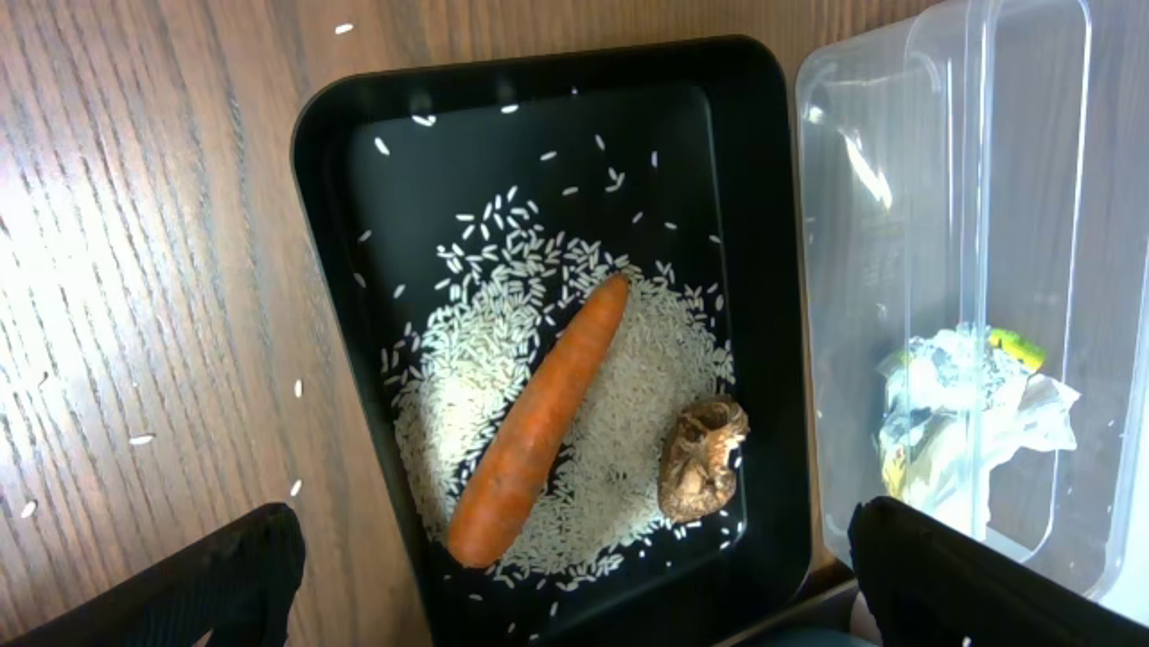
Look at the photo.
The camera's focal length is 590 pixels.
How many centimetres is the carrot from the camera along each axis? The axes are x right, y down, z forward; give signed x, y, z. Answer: (-3.3, 7.1, 23.4)
